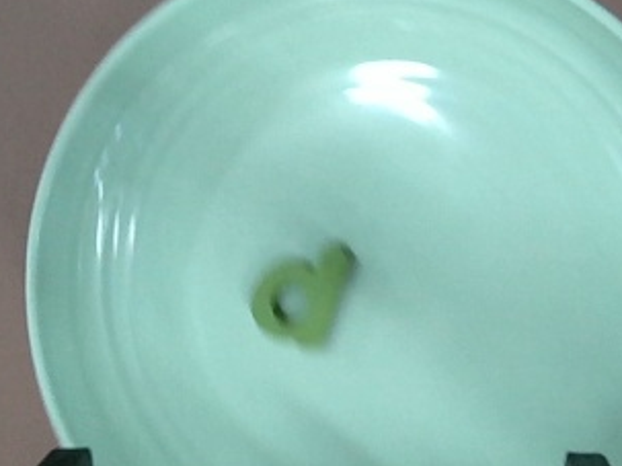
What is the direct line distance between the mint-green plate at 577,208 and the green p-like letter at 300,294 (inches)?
I'd say 3.3in.
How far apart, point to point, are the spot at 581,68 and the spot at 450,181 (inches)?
Around 1.9in.
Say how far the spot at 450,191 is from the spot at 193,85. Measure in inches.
3.1in
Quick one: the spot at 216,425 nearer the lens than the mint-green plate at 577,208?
No
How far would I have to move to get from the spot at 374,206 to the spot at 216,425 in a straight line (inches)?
About 3.3in.
